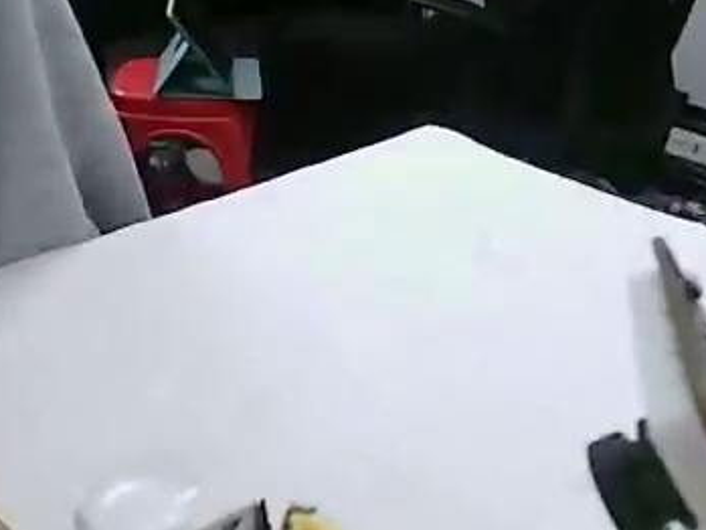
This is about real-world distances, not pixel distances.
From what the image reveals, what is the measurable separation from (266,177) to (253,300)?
1296mm

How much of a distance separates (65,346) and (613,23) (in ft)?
4.347

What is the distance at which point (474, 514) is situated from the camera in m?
0.383

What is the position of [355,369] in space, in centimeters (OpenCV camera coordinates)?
(0.1, 5.4, 46.9)

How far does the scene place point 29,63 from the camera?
1.713 feet

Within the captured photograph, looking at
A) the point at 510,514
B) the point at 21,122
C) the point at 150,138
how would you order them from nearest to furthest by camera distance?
1. the point at 510,514
2. the point at 21,122
3. the point at 150,138

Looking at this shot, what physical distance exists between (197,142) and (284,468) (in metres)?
1.337

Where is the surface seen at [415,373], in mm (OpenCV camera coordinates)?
(32, 56, 469)

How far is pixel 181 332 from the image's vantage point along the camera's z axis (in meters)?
0.490

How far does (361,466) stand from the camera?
15.96 inches

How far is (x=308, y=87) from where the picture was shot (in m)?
1.744

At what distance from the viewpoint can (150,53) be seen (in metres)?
1.896

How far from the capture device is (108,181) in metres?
0.595

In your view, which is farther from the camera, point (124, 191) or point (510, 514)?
point (124, 191)

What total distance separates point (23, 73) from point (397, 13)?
54.18 inches

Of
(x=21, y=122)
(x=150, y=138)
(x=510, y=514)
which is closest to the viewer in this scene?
(x=510, y=514)

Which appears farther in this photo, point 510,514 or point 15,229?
point 15,229

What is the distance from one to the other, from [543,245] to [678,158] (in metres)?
2.015

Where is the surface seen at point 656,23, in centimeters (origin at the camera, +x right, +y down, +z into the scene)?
(52.0, -41.2, 161.4)

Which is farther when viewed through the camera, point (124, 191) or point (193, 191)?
point (193, 191)

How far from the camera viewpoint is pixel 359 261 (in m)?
0.566

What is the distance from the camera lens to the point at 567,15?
61.89 inches

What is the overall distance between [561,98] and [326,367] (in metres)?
1.270
